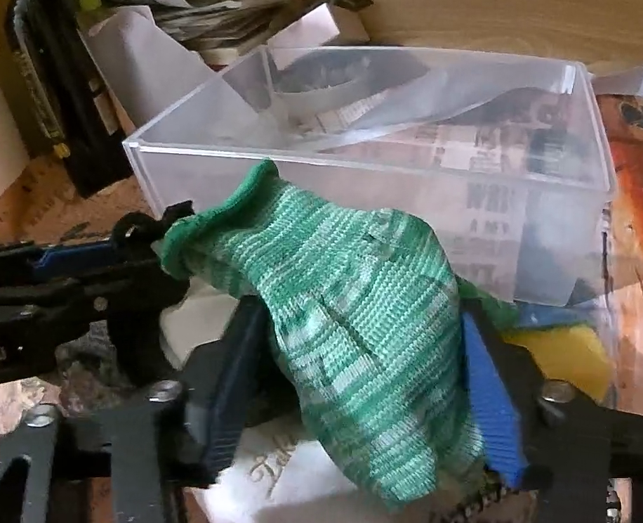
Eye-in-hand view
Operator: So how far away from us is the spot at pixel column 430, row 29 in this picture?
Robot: Approximately 36.5 cm.
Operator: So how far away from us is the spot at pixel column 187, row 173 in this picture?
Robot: Approximately 23.0 cm.
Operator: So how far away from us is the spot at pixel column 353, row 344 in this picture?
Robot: Approximately 10.2 cm.
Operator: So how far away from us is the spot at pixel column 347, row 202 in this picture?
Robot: Approximately 19.8 cm.
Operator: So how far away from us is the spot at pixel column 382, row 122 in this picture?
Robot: Approximately 34.4 cm.
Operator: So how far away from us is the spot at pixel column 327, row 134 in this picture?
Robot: Approximately 35.3 cm.
